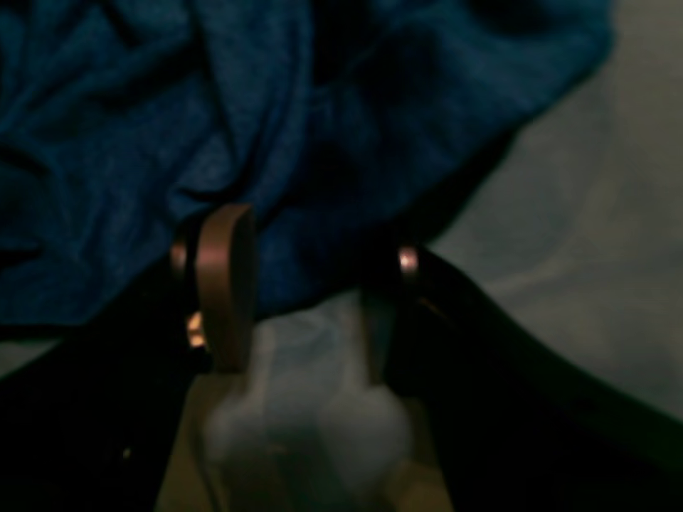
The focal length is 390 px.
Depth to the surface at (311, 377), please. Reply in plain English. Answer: The distance from the camera to the surface at (311, 377) is 0.110 m.
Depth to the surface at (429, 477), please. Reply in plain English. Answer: The distance from the camera to the surface at (429, 477) is 0.100 m.
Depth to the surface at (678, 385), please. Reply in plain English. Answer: The distance from the camera to the surface at (678, 385) is 0.086 m.
